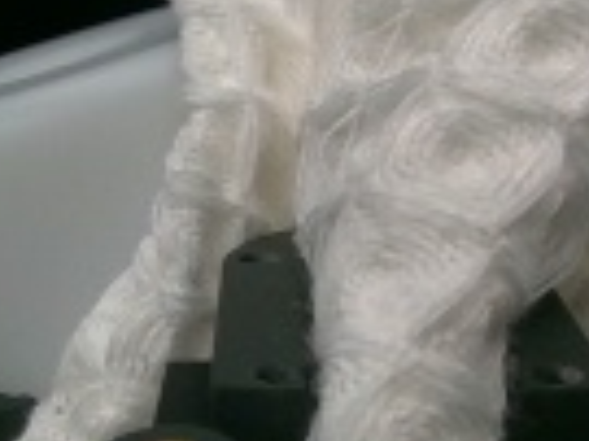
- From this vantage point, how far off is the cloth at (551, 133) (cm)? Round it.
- Its depth is about 8 cm.
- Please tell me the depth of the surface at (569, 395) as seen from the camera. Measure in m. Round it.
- It's about 0.08 m away.
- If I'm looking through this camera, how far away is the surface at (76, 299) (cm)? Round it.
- Approximately 14 cm.
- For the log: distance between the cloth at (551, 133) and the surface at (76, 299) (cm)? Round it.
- ~8 cm
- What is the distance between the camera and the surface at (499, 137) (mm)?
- Roughly 84 mm.
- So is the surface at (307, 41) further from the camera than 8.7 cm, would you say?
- Yep
